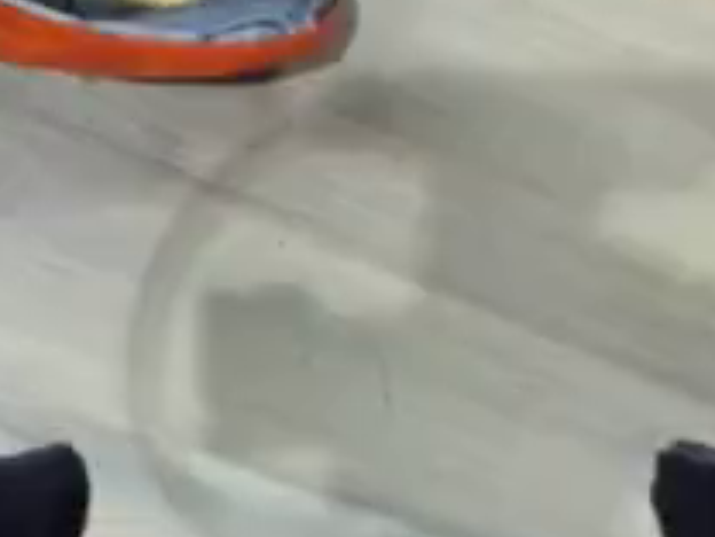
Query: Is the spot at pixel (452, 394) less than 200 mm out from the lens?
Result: No.
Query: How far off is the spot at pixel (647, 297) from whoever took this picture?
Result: 473 mm.
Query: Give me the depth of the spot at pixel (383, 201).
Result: 463 mm.
